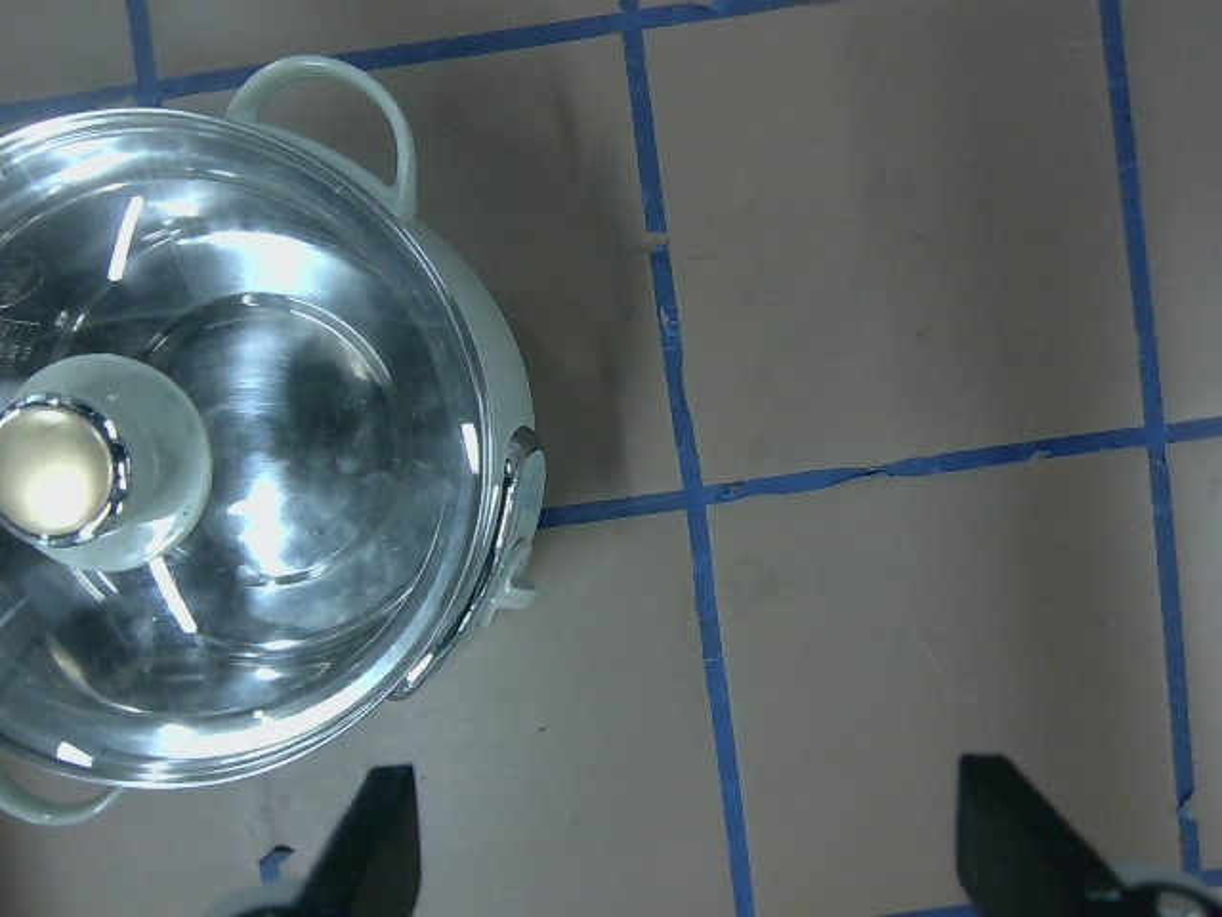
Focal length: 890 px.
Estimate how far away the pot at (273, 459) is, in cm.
32.2
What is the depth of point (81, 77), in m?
0.44
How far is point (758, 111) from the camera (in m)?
0.44
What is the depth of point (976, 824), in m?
0.14
